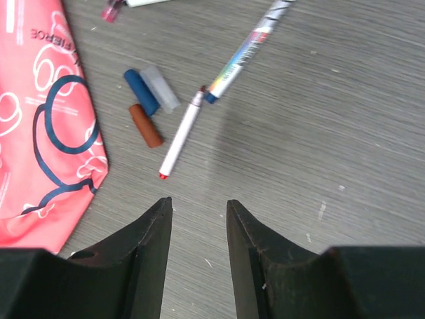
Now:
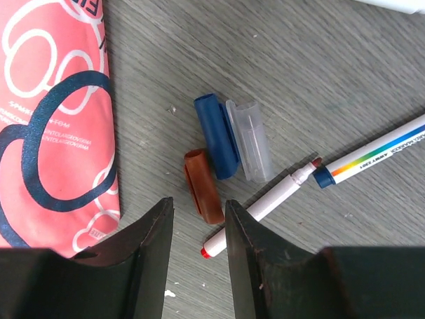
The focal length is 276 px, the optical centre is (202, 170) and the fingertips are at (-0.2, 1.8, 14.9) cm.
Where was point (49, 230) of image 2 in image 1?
[63, 164]
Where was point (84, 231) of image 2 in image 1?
[83, 166]
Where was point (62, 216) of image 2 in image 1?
[70, 157]
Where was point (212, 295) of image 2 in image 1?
[183, 217]
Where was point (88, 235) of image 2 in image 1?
[85, 168]
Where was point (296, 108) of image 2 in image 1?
[179, 62]
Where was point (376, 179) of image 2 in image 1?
[248, 89]
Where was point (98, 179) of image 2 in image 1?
[87, 134]
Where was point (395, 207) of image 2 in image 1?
[273, 106]
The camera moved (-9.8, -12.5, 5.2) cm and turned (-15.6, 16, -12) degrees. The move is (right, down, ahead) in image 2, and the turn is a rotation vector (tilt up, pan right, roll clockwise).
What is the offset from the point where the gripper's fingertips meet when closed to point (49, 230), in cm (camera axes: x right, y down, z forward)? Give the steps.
In image 1: (63, 164)
Lens distortion: small
Without the rotation = (63, 164) rotated by (15.6, -16, 12) degrees = (-53, 28)
Parallax in y = 28 - 230 = -202 px
Pixels from centre = 28 - 170 = -142 px
Depth = (focal length * move down - pixels from centre * move ahead) / parallax = (276 * (-12.5) - (-142) * 5.2) / (-202) = (-3450 - (-738.4)) / (-202) = -2711.6 / (-202) = 13.4 cm
Right of the camera = (x - centre x) * depth / focal length = (49 - 202) * 13.4 / 276 = -7.4 cm
Down from the camera = (y - centre y) * depth / focal length = (230 - 170) * 13.4 / 276 = 2.9 cm
Offset = (right, down, depth) - fingertips = (-7.4, 2.9, 13.4) - (-0.2, 1.8, 14.9) = (-7.2, 1.1, -1.5) cm
Would closing now pinch that exact spot? no
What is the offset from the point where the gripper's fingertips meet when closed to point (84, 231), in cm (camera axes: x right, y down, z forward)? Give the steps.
In image 1: (83, 166)
Lens distortion: small
Without the rotation = (83, 166) rotated by (15.6, -16, 12) degrees = (-22, 39)
Parallax in y = 39 - 231 = -192 px
Pixels from centre = 39 - 170 = -131 px
Depth = (focal length * move down - pixels from centre * move ahead) / parallax = (276 * (-12.5) - (-131) * 5.2) / (-192) = (-3450 - (-681.2)) / (-192) = -2768.8 / (-192) = 14.4 cm
Right of the camera = (x - centre x) * depth / focal length = (84 - 202) * 14.4 / 276 = -6.2 cm
Down from the camera = (y - centre y) * depth / focal length = (231 - 170) * 14.4 / 276 = 3.2 cm
Offset = (right, down, depth) - fingertips = (-6.2, 3.2, 14.4) - (-0.2, 1.8, 14.9) = (-6.0, 1.4, -0.5) cm
Would closing now pinch that exact spot? no
